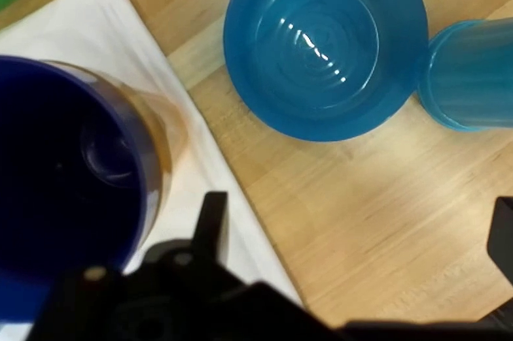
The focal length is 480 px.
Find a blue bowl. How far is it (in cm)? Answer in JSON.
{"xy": [326, 37], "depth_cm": 32.4}
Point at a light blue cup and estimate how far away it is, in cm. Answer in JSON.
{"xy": [496, 72], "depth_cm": 23.7}
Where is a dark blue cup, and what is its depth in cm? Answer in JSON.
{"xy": [5, 187], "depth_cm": 21.0}
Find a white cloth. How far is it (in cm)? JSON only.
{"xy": [248, 232], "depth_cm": 34.2}
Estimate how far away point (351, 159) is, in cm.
33.9
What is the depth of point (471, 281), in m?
0.352
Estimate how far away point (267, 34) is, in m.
0.324
